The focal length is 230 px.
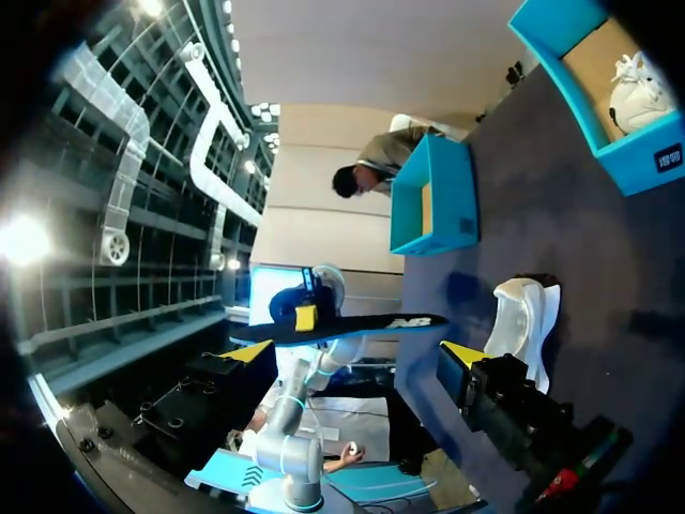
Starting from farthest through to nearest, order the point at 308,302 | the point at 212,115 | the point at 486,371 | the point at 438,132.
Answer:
the point at 212,115 > the point at 438,132 > the point at 308,302 > the point at 486,371

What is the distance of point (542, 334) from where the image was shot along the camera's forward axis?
26.2 centimetres

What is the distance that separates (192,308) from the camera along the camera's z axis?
189.86 inches

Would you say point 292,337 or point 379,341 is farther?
point 379,341

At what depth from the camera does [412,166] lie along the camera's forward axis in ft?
2.355

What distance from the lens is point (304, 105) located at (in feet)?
5.786

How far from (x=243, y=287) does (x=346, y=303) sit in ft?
16.968

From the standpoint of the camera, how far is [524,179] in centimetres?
34.8

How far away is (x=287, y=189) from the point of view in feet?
7.529

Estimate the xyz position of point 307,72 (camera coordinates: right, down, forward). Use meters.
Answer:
(-0.315, -1.202, 1.014)

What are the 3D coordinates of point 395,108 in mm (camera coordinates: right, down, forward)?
(276, -1132, 1356)

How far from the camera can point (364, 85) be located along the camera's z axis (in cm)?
114.8

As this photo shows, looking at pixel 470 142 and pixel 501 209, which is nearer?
pixel 501 209

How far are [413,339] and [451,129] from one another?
5.247ft

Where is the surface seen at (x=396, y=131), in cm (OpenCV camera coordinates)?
(25.6, -87.5, 129.6)

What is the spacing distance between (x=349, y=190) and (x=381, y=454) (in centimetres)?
152.5

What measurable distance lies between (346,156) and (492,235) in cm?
231.7

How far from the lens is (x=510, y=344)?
0.321 metres

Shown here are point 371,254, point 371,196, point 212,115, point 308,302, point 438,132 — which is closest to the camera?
point 308,302

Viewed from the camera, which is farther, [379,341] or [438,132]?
[379,341]

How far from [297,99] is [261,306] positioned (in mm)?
1720

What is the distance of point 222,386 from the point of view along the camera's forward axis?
2.39 inches

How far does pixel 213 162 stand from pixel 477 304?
20.015ft
